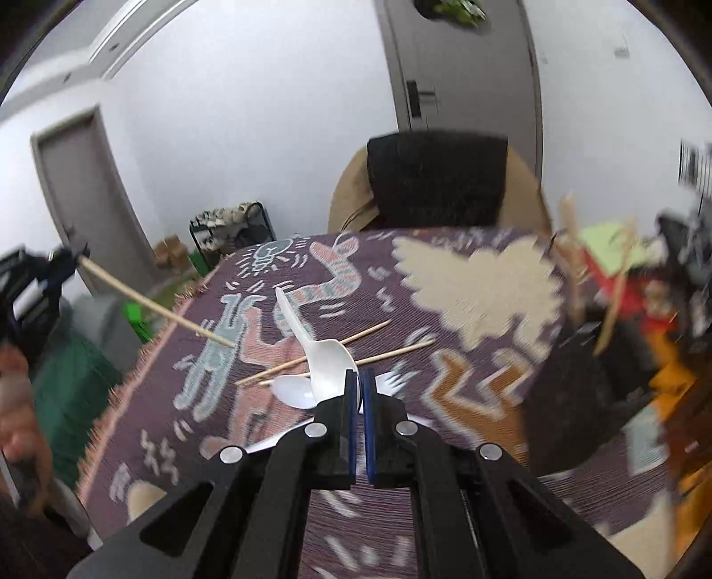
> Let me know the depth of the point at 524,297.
About 30.7 cm.
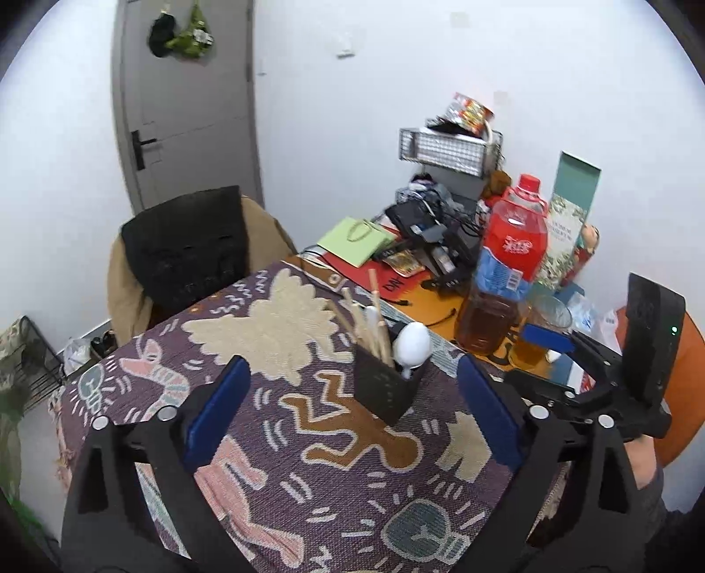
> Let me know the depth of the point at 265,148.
About 150.8 cm.
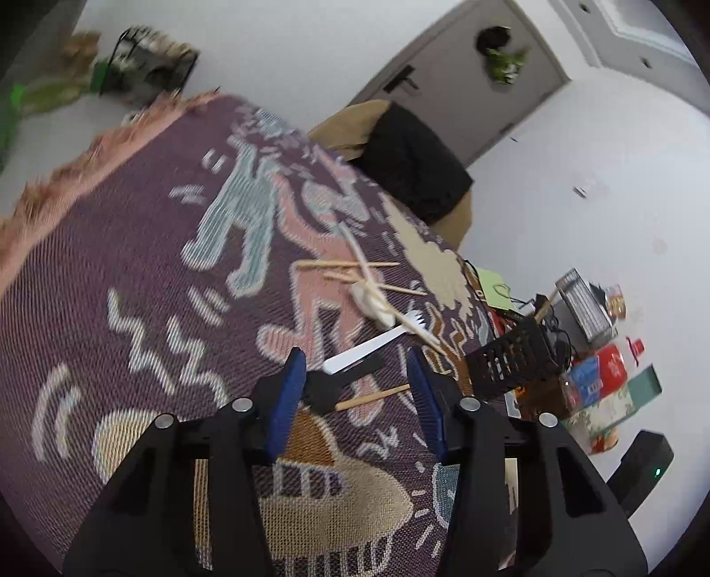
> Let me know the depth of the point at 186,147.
About 22.6 cm.
